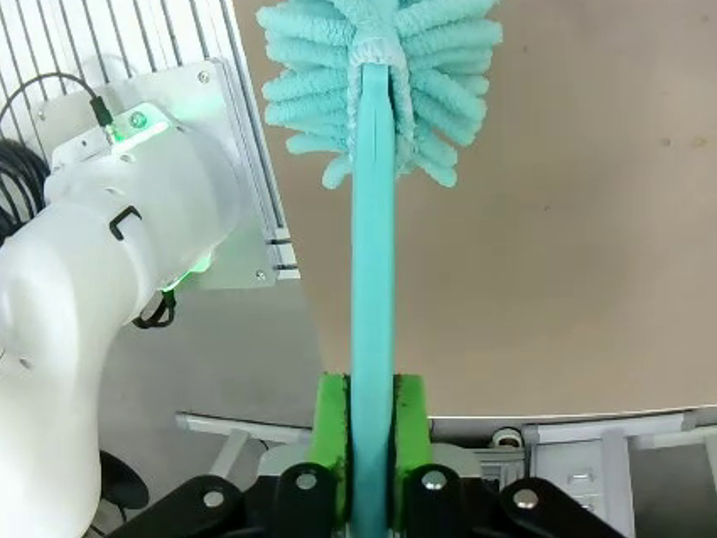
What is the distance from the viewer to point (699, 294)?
1.284 feet

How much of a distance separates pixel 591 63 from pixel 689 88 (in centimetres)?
6.5

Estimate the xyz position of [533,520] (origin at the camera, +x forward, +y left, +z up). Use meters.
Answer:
(0.096, -0.030, -0.043)

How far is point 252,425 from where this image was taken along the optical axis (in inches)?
73.36

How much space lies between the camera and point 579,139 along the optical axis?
0.359m

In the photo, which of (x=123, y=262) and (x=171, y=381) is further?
(x=171, y=381)

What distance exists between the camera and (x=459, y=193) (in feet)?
1.300

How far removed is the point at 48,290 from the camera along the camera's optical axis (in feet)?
1.248

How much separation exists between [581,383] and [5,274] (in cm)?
43.8

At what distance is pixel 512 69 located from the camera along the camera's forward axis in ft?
1.138

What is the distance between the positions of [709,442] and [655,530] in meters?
0.461

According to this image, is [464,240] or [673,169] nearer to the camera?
[673,169]

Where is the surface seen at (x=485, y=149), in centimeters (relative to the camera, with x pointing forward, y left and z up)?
(37.7, -8.1, 7.5)

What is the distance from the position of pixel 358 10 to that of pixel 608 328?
0.355m

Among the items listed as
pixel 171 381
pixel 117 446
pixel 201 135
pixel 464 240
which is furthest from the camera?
pixel 117 446

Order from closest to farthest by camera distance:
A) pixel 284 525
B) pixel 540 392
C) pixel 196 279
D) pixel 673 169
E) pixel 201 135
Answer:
pixel 284 525 < pixel 673 169 < pixel 540 392 < pixel 201 135 < pixel 196 279

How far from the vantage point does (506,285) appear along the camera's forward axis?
42.4 cm

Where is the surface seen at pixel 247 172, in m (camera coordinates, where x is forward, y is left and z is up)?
(0.564, 0.105, 0.090)

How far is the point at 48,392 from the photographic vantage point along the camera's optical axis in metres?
0.350

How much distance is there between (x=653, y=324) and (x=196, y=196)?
0.388 meters

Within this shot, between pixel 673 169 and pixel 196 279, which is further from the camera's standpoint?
pixel 196 279

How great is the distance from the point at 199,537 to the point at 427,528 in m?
0.038

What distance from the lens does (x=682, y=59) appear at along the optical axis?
0.318 metres
